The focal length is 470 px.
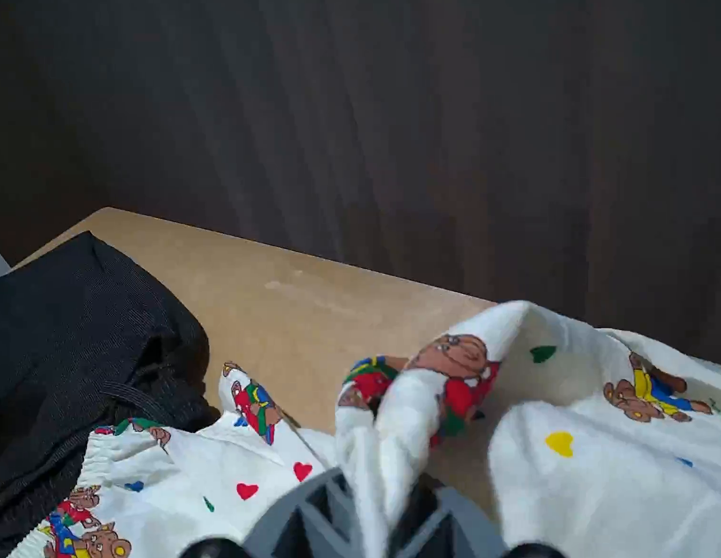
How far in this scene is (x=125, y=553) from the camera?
0.17 meters

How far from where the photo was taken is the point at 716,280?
68.0cm

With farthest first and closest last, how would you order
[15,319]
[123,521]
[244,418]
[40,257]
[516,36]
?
1. [516,36]
2. [40,257]
3. [15,319]
4. [244,418]
5. [123,521]

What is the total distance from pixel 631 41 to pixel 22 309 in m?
0.81

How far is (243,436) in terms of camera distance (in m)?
0.22

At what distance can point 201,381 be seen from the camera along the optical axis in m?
0.31

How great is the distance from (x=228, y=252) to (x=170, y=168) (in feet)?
4.22

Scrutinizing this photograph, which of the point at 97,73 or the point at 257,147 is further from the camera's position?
the point at 97,73

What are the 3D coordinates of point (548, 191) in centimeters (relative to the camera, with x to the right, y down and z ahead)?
(32.5, -15.7, 79.9)

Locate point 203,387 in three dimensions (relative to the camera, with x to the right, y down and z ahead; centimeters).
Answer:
(-10.6, 7.1, 30.4)

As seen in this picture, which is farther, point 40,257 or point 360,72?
point 360,72

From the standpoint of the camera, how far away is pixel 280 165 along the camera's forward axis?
121.3cm

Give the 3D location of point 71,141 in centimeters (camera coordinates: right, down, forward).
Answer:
(-127.7, -62.7, 198.9)

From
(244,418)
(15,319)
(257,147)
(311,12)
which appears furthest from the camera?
(257,147)

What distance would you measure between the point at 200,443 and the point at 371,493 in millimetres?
155

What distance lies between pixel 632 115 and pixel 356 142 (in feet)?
1.80

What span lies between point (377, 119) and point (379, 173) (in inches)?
4.62

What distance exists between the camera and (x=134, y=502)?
0.20 m

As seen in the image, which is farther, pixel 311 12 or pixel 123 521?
pixel 311 12

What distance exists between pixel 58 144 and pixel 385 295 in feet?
7.59

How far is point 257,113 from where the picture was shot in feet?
3.77

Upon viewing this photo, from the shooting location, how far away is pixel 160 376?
0.925ft

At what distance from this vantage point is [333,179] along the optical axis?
1118 mm
